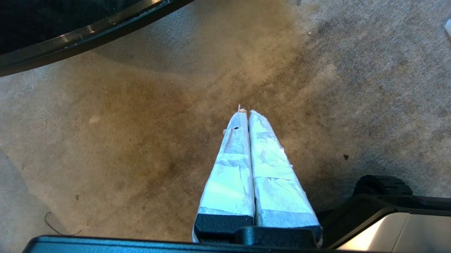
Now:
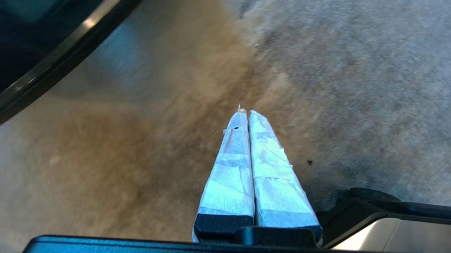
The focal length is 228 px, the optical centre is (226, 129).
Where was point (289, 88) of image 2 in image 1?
[336, 80]
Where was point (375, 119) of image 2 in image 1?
[418, 123]
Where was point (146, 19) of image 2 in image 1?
out of view
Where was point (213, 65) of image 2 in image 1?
[264, 47]
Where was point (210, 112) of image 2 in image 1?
[254, 94]
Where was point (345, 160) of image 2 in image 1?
[381, 159]
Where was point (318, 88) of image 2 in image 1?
[364, 84]
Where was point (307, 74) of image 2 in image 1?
[355, 69]
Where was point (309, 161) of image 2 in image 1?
[345, 156]
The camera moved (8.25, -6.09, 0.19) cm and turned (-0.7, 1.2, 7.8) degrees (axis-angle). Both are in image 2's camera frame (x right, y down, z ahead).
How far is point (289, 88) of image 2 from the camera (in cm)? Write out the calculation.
In image 1: (336, 80)
Lens distortion: small
Corrected for the turn = (336, 80) rotated by (0.7, -1.2, -7.8) degrees = (323, 63)
Shift in x = 323 − 289 = 34 px
Pixels from centre = 323 − 226 = 97 px
Depth = (focal length × move right − pixels from centre × move ahead) / shift = (228 × 8.25 − 97 × 0.19) / 34 = (1881 − 18.43) / 34 = 1862.57 / 34 = 54.8 cm
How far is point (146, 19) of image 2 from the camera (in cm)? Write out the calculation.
In image 1: out of view, so can't triangulate
Depth by eye ≈ 53.7 cm
